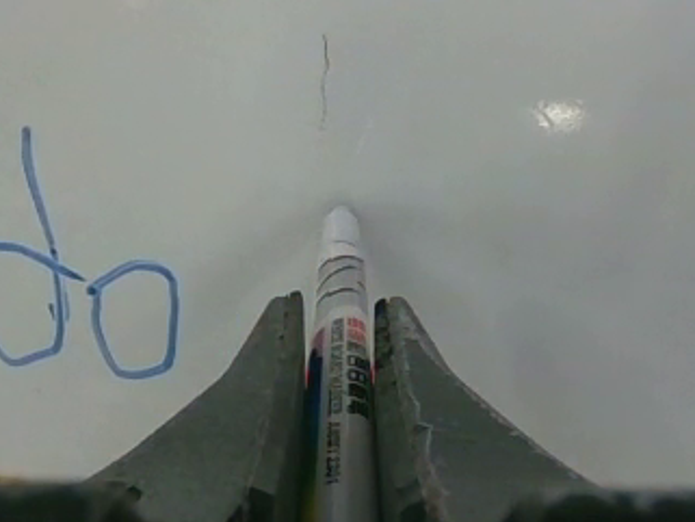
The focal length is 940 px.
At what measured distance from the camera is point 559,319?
226 millimetres

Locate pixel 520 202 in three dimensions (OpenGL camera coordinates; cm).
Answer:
(4.0, 1.4, -21.6)

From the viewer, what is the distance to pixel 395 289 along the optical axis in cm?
23.1

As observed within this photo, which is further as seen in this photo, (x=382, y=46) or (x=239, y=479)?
(x=382, y=46)

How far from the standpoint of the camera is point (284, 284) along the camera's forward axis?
0.236 m

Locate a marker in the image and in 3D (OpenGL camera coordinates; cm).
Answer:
(343, 336), at (-0.1, -1.1, -14.3)

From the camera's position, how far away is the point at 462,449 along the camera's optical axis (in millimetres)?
87

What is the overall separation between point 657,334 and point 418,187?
6.7cm

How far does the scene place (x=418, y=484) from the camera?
0.078m

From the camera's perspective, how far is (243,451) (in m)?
0.087

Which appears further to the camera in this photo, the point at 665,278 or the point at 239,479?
the point at 665,278

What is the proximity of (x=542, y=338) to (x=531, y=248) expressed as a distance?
2.4 cm

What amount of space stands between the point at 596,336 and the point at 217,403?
5.73 inches

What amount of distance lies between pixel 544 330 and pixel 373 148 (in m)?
0.061

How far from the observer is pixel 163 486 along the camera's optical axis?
78 millimetres

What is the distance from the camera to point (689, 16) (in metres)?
0.192

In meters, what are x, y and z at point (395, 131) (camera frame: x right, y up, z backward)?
(0.011, 0.030, -0.213)

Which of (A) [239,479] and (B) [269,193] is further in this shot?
(B) [269,193]
